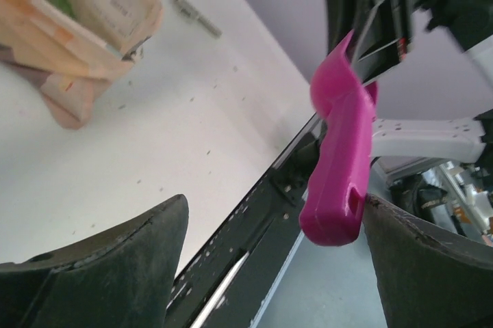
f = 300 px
in this photo, which way does the bag near (71,55) have to slide to end up at the magenta plastic scoop near (343,99): right or left?
right

The magenta plastic scoop near (343,99) stays put; to reach it, must the bag near (71,55) move farther from the camera or closer to it?
closer

